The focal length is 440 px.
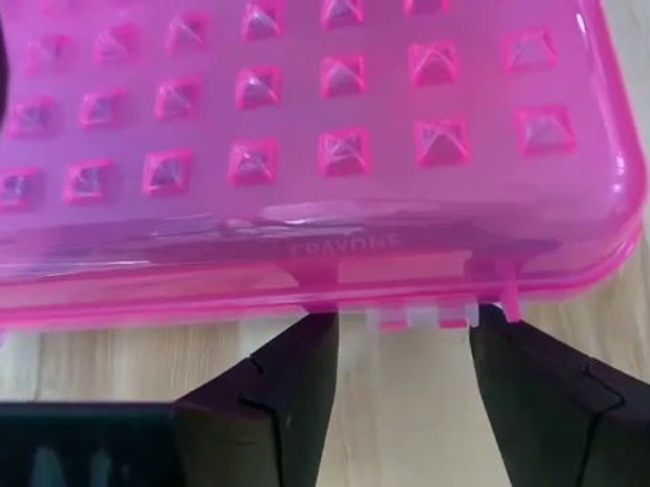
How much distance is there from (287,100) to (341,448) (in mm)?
103

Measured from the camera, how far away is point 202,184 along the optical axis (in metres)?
0.090

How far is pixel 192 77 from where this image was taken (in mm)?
97

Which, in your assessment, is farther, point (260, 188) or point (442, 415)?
point (442, 415)

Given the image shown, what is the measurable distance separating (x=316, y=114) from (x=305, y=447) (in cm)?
6.2

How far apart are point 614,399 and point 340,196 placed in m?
0.055

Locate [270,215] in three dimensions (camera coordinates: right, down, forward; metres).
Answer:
(-0.010, -0.005, 0.086)

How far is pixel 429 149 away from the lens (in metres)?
0.081

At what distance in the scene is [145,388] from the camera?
0.155 m

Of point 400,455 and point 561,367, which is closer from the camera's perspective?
point 561,367

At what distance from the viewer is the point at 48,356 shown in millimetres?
166

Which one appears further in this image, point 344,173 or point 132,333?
point 132,333

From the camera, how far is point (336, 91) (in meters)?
0.088

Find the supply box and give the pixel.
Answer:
(297, 149)

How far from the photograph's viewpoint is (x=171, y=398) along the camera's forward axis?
0.152 metres

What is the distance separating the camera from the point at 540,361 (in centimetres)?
6.9

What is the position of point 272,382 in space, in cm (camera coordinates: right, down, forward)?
(-0.8, 2.1, 6.7)

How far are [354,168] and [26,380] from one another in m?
0.153
